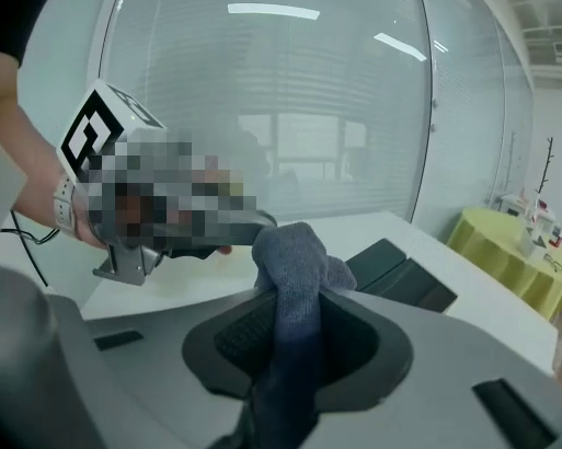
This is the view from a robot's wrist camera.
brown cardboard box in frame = false
